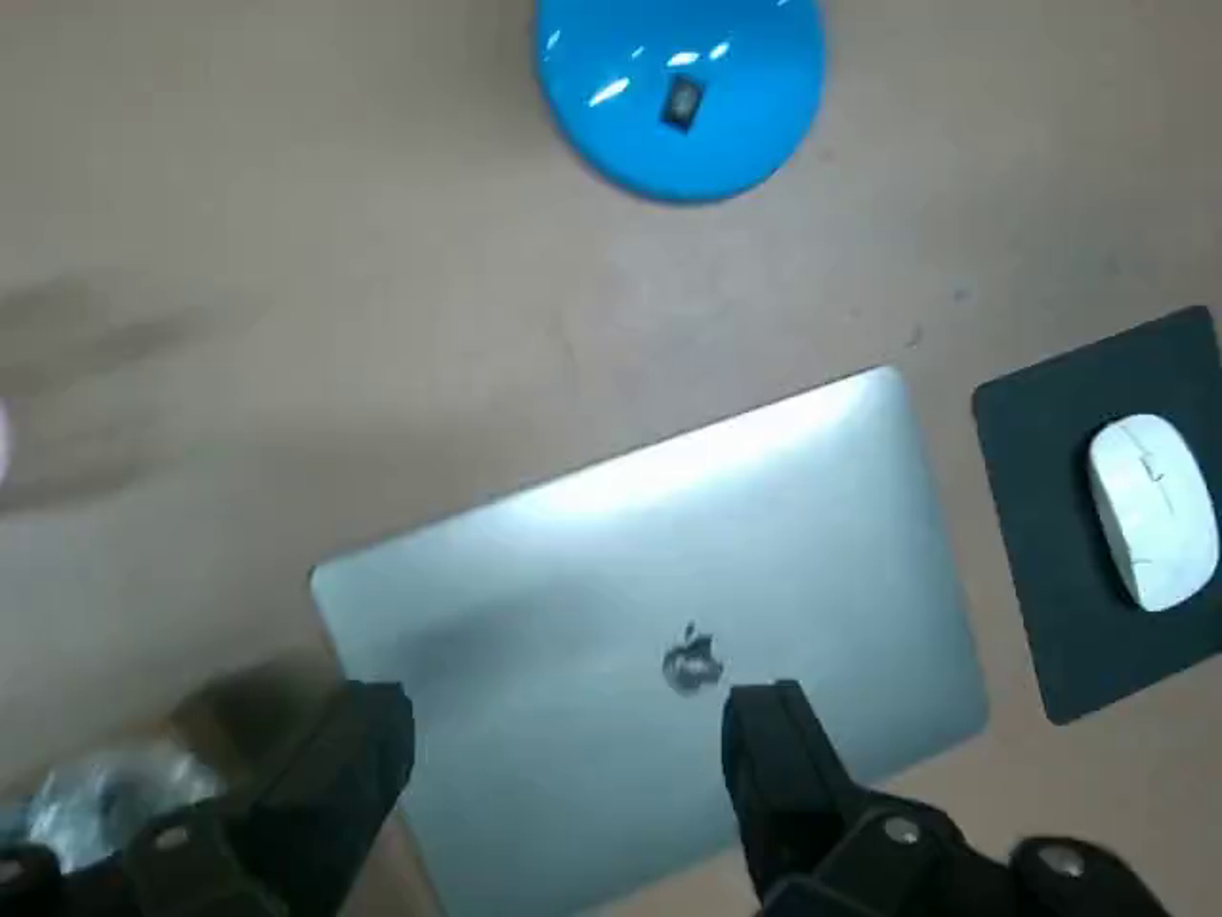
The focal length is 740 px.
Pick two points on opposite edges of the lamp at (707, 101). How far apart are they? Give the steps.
True span ~ 13.0 cm
Endpoints: (548, 101), (818, 101)
Apparent span = 818 - 548 = 270 px
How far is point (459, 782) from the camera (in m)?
0.354
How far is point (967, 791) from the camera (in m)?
0.418
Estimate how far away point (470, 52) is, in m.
0.330
